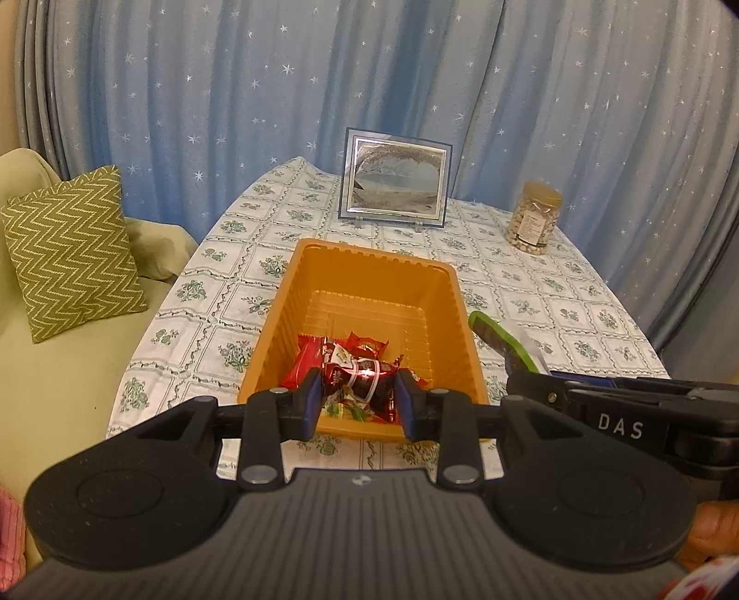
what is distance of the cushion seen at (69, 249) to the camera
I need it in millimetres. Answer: 629 mm
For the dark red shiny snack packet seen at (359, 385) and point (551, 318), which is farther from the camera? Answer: point (551, 318)
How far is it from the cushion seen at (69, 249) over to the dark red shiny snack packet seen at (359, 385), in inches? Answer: 34.9 in
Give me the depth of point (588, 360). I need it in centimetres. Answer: 44.6 cm
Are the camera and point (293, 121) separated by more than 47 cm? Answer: yes
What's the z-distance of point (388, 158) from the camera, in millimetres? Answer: 618 mm
